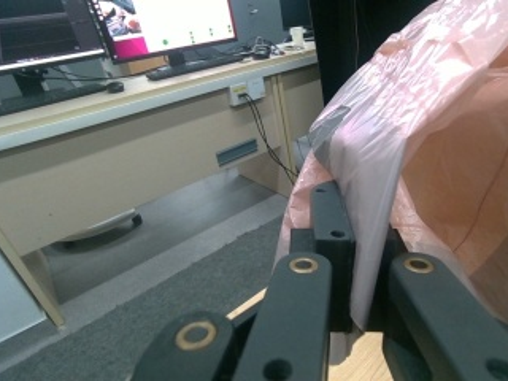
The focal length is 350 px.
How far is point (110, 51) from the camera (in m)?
1.44
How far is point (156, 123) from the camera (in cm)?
129.3
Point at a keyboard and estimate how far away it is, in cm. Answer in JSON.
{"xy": [16, 105], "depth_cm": 122.0}
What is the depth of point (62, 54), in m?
1.34
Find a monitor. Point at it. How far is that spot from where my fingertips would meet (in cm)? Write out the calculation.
Where the fingertips would meet: at (336, 210), depth: about 11.2 cm
Monitor: at (156, 27), depth: about 151.1 cm
Ahead = object depth - fingertip depth = 151.1 - 11.2 = 139.9 cm
Right of the fingertips: about -66.2 cm
Down from the fingertips: about -72.4 cm
Distance = sqrt(ahead^2 + right^2 + down^2) = sqrt(139.9^2 + (-66.2)^2 + (-72.4)^2) = 170.9 cm
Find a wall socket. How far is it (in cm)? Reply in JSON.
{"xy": [253, 88], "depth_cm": 149.1}
